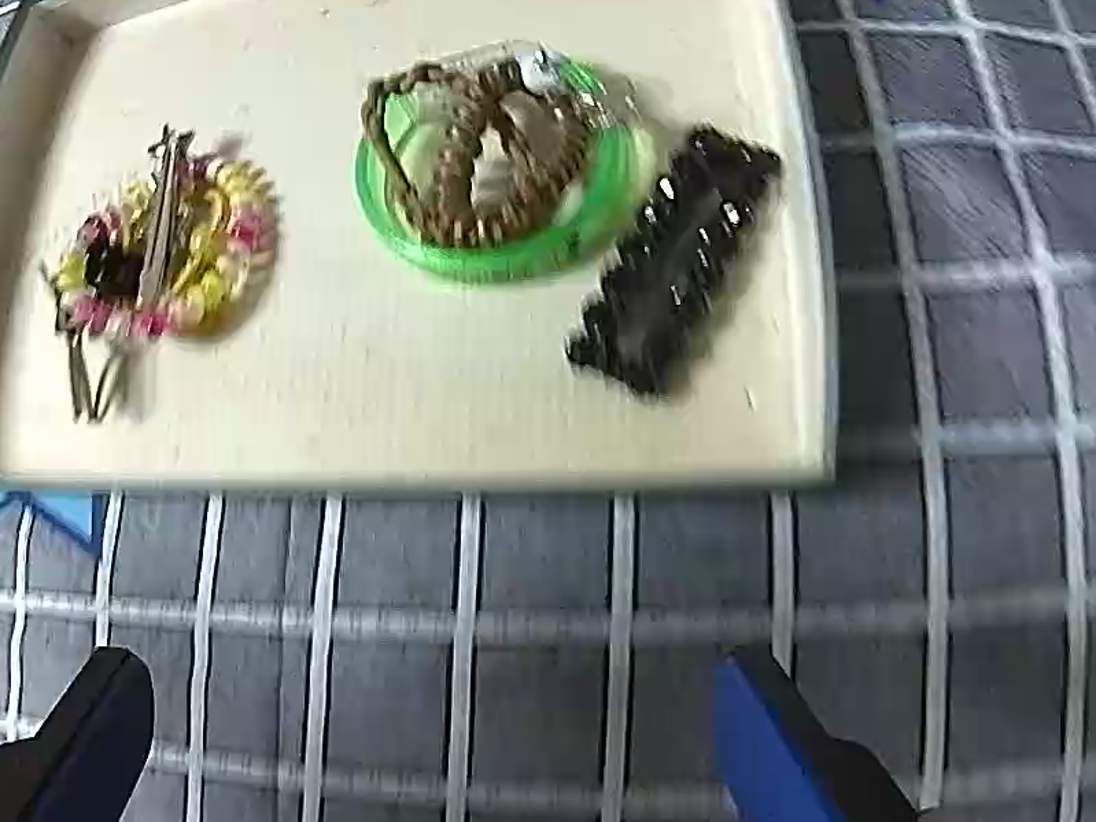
Question: How much jaw opening does the black hair clip at 667,272 require, in inches?
Answer: My estimate is 1.1 inches.

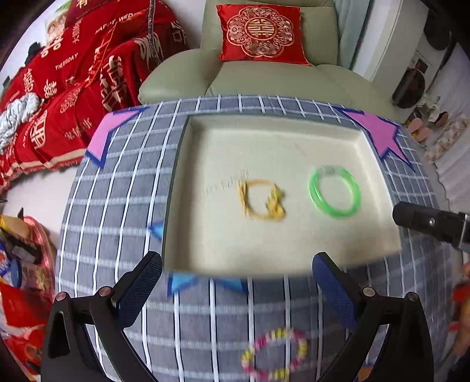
Question: How much jaw opening does the beige elastic at 276,212 require, in inches?
Answer: My estimate is 1.9 inches.

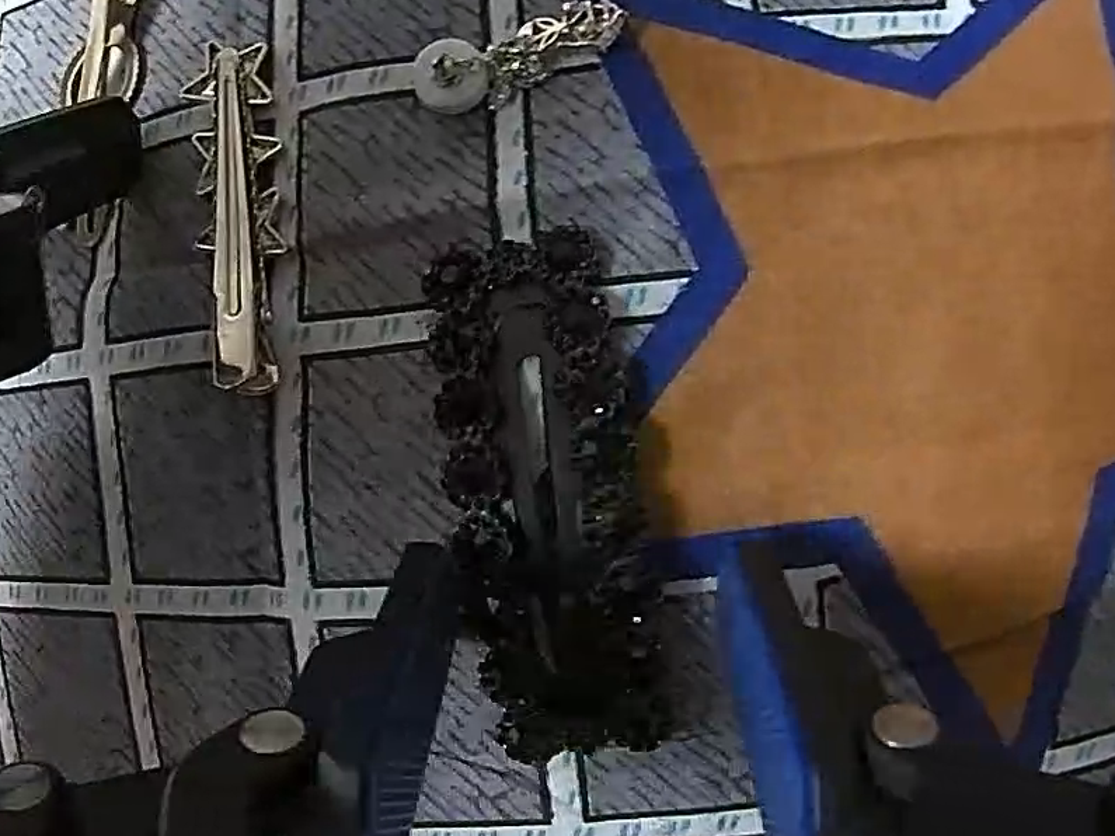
Question: How much jaw opening does the black beaded hair clip at 530,410 require, in inches?
Answer: My estimate is 1.0 inches.

